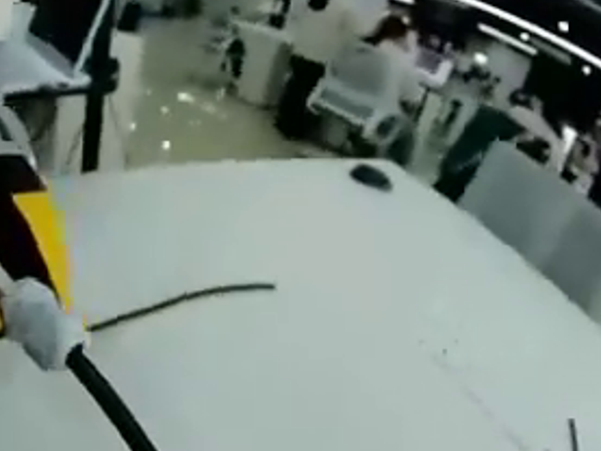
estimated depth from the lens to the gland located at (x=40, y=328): 11.9 centimetres
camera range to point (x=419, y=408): 46.1 centimetres
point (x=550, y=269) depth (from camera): 103.0 centimetres
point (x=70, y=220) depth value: 52.4 centimetres
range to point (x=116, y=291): 44.2 centimetres
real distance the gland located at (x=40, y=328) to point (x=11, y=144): 8.2 centimetres
